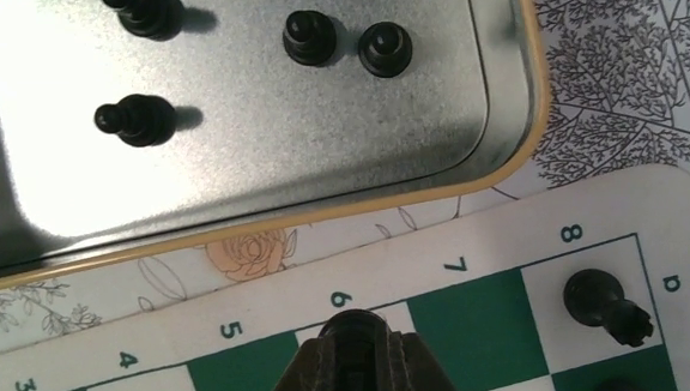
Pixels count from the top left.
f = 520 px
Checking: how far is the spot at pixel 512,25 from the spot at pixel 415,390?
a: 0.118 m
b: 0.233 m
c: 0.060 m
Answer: a
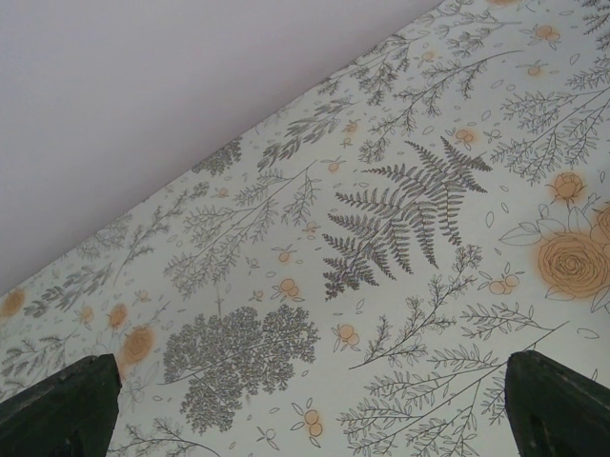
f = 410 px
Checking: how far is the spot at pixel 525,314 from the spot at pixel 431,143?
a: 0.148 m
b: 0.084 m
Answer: a
